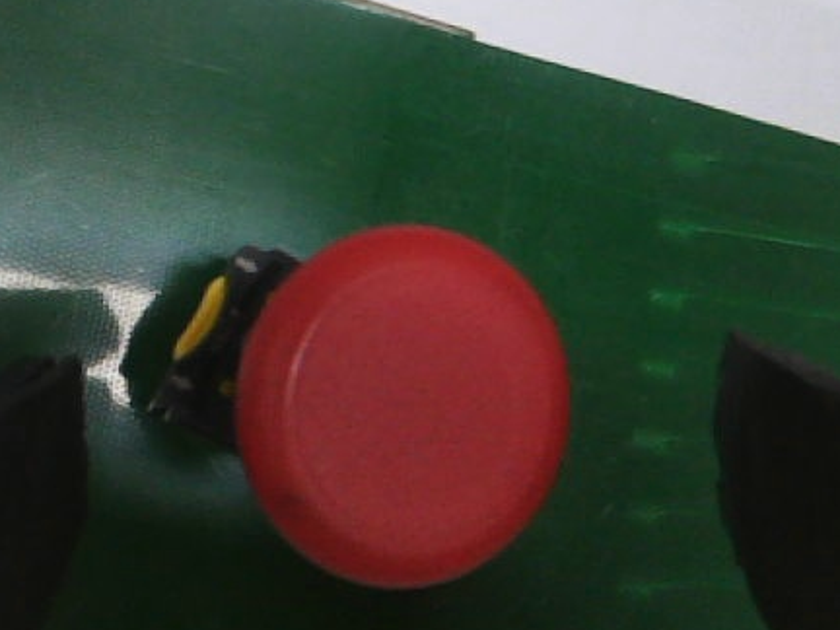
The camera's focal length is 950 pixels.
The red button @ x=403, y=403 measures 4.0 centimeters across.
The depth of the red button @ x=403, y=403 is 10.8 centimeters.
